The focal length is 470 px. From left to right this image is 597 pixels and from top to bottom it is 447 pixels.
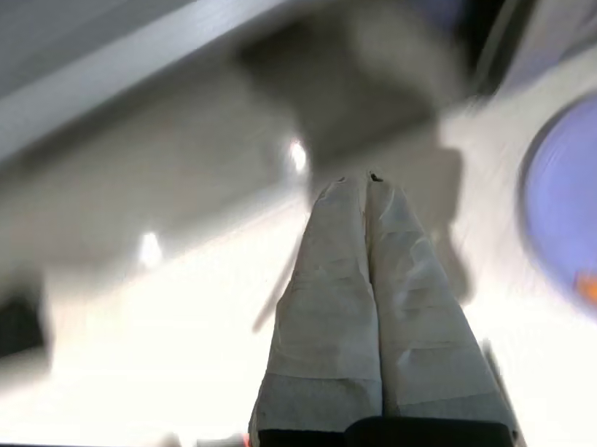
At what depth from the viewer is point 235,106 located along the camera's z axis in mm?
436

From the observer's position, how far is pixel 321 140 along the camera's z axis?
1.414 ft

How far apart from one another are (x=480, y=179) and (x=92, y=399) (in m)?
0.411

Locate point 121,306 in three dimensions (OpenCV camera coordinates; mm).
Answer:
(-168, 78, 452)

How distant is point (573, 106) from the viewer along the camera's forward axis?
0.390m

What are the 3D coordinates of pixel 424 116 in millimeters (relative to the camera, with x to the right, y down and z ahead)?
(114, -96, 418)

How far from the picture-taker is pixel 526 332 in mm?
386

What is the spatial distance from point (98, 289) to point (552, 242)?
41.2 cm

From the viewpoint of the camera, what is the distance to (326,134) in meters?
0.430

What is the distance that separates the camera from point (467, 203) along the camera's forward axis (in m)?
0.405

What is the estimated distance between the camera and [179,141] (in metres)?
0.446

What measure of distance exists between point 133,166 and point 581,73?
41.6cm

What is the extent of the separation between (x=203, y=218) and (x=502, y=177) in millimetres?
274

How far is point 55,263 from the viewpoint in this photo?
0.467m

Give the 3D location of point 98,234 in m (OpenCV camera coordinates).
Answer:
(-0.194, 0.011, 0.461)

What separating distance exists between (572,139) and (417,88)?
13.8 cm

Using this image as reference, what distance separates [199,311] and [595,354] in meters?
0.344

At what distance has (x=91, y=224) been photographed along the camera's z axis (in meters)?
0.463
